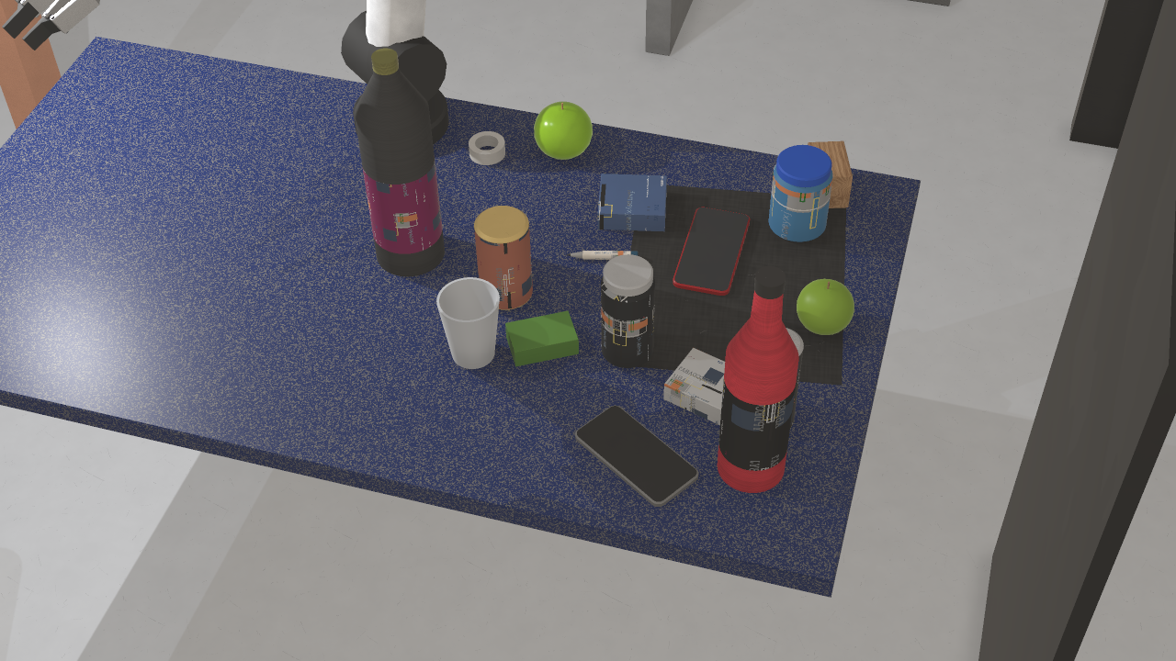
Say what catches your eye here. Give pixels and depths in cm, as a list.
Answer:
- can [504,253]: 183.1 cm
- marker [601,254]: 195.7 cm

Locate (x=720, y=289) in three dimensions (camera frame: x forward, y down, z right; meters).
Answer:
(1.914, -0.051, 0.166)

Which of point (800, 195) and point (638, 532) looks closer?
point (638, 532)

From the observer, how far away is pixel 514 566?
260.0 cm

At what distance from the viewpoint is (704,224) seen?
6.550ft

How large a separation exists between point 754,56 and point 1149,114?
192.5cm

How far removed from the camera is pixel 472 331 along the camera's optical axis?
177.9cm

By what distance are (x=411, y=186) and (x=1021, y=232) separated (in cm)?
171.2

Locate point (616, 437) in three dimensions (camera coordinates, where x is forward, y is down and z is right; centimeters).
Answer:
(175.2, 12.2, 3.3)

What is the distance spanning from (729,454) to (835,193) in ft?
1.597

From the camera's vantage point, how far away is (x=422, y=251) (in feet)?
6.312

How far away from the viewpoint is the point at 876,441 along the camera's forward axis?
9.114 ft

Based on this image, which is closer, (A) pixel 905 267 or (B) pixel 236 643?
(B) pixel 236 643

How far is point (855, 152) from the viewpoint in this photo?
333.3 cm

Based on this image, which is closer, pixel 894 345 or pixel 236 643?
pixel 236 643

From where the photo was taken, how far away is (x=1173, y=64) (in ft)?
5.232

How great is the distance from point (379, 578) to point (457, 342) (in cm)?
90.6

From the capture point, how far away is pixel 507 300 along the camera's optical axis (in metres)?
1.889
